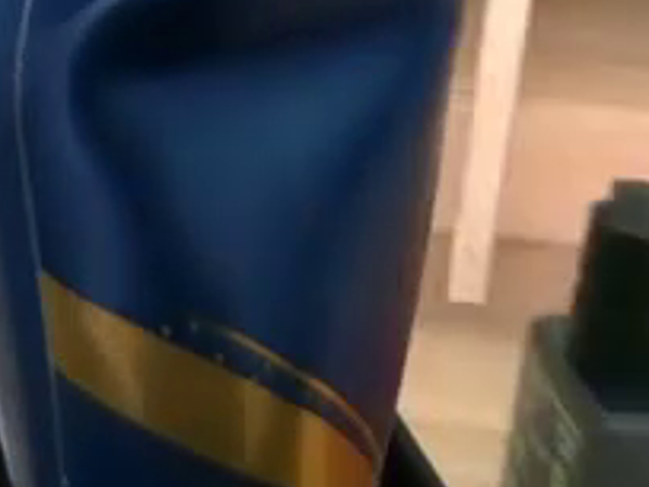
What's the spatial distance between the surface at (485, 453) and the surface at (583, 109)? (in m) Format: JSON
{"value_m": 0.238}
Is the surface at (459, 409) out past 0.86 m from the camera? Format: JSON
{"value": false}
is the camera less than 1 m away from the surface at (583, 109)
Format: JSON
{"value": true}
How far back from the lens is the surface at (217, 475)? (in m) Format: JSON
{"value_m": 0.064}
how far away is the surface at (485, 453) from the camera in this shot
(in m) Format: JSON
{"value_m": 0.411}
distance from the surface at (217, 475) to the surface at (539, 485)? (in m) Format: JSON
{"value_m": 0.213}
